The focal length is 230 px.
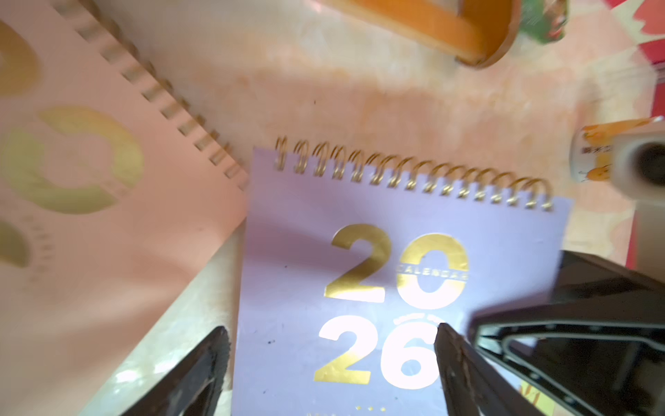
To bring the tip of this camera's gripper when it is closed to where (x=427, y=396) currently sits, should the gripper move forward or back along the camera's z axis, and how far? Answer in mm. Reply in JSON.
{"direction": "forward", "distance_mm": 28}

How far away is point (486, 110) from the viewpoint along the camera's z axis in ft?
0.729

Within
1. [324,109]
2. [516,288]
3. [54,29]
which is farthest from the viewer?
[324,109]

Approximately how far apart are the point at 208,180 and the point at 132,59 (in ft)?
0.174

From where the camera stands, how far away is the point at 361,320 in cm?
11.1

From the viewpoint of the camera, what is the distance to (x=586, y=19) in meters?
0.303

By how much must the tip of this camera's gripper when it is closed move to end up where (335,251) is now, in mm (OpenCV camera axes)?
(3, -31, 7)

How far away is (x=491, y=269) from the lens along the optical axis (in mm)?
114

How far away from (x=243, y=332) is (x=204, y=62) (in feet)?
0.399

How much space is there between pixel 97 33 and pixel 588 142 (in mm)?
478

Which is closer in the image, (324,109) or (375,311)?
(375,311)

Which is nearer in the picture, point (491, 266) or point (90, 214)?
point (90, 214)

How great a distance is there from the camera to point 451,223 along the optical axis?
0.108 m

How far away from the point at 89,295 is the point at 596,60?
57.2 centimetres

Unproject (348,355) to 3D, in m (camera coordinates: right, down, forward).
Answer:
(0.010, 0.069, 0.113)

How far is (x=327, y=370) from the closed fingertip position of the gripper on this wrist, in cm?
3.2

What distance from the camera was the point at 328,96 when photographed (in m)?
0.146

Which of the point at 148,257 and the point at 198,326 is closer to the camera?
the point at 148,257

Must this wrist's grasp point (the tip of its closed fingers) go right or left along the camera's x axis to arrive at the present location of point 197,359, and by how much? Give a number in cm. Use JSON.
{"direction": "left", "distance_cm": 4.2}

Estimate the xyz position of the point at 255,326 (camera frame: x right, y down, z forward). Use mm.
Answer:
(-33, 52, 104)

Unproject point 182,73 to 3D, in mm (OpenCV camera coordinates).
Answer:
(-69, -58, 110)

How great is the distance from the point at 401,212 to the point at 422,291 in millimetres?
39

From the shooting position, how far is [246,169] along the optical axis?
128 millimetres

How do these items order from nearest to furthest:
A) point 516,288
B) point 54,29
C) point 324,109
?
1. point 54,29
2. point 516,288
3. point 324,109

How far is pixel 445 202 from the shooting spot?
0.345 ft

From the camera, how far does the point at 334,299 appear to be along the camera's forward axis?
10.6 centimetres
